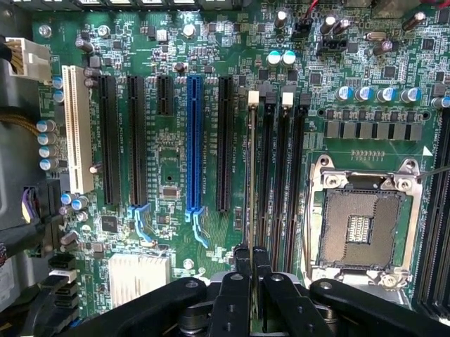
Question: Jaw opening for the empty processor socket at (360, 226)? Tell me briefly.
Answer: Looks like 1.9 inches.

